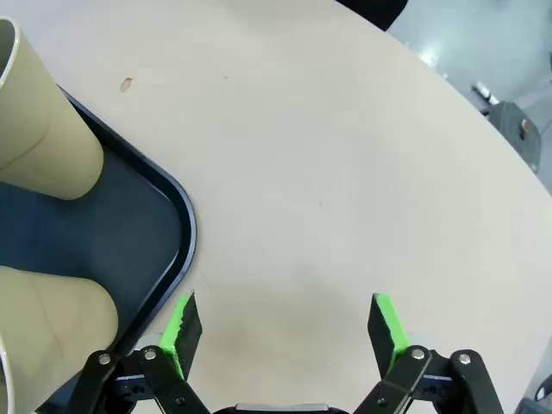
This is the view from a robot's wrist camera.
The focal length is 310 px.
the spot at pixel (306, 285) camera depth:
9.9 inches
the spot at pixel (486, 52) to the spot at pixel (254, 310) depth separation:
43.7 inches
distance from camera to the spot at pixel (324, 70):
11.3 inches
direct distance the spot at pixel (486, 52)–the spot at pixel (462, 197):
69.1 inches
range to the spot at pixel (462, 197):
11.2 inches
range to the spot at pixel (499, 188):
11.6 inches
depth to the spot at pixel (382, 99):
11.4 inches
